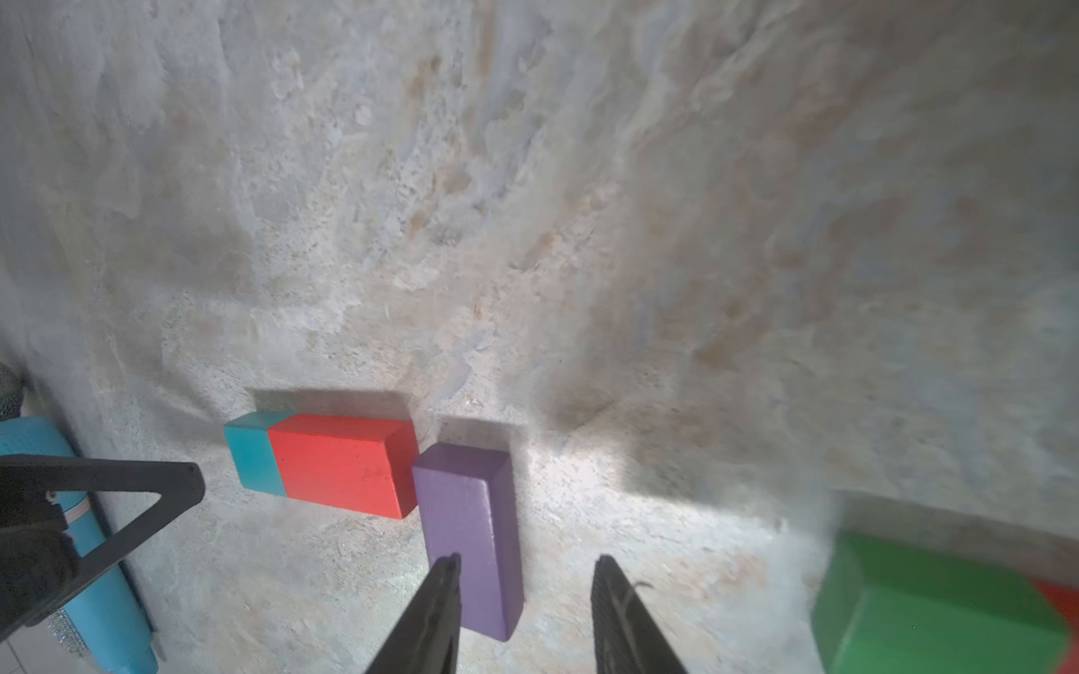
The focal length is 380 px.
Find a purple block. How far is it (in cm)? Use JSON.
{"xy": [461, 502], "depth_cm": 12.0}
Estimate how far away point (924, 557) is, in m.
0.084
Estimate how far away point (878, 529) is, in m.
0.090
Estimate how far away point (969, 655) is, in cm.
7.6
